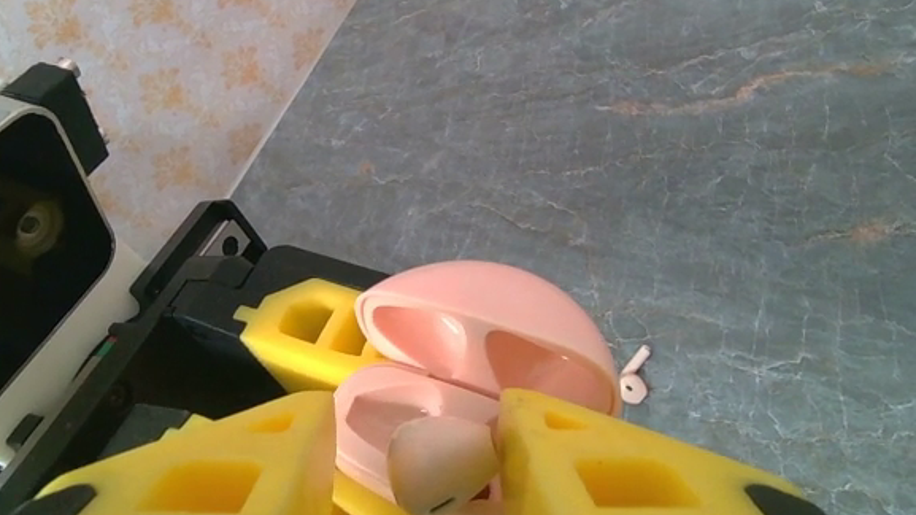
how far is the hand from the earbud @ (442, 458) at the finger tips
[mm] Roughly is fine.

8 mm

